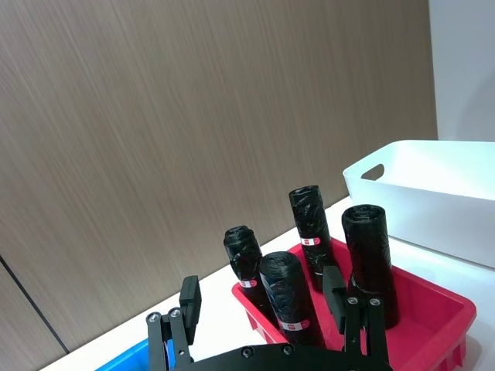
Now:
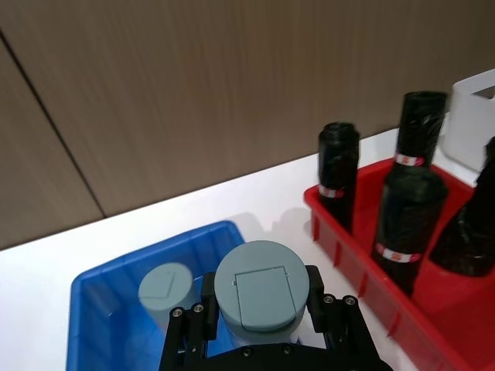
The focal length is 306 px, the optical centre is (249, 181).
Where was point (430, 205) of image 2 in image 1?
[288, 279]
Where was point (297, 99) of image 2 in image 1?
[225, 207]
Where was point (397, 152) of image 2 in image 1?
[300, 237]
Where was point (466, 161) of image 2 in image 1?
hidden
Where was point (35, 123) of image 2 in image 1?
out of view
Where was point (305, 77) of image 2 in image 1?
[227, 190]
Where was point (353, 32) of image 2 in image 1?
[256, 149]
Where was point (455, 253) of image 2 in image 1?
hidden
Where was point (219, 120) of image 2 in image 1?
[161, 240]
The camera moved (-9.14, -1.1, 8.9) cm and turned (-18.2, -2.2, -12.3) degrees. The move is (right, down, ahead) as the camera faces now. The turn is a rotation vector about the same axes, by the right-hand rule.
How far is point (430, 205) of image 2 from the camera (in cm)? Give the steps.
Match in image 1: (288, 279)
Lens distortion: small
Corrected for the turn = (288, 279) rotated by (18.2, 2.2, 12.3) degrees = (287, 186)
Parallax in x = 287 - 430 = -143 px
Pixels from centre = 287 - 249 = 38 px
Depth = (focal length * move right - pixels from centre * move ahead) / parallax = (306 * (-9.14) - 38 * 8.9) / (-143) = (-2796.84 - 338.2) / (-143) = -3135.04 / (-143) = 21.9 cm
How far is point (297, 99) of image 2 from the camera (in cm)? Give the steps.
Match in image 1: (225, 207)
Lens distortion: small
Corrected for the turn = (225, 207) rotated by (18.2, 2.2, 12.3) degrees = (242, 105)
Parallax in x = 242 - 297 = -55 px
Pixels from centre = 242 - 249 = -7 px
Depth = (focal length * move right - pixels from centre * move ahead) / parallax = (306 * (-9.14) - (-7) * 8.9) / (-55) = (-2796.84 - (-62.3)) / (-55) = -2734.54 / (-55) = 49.7 cm
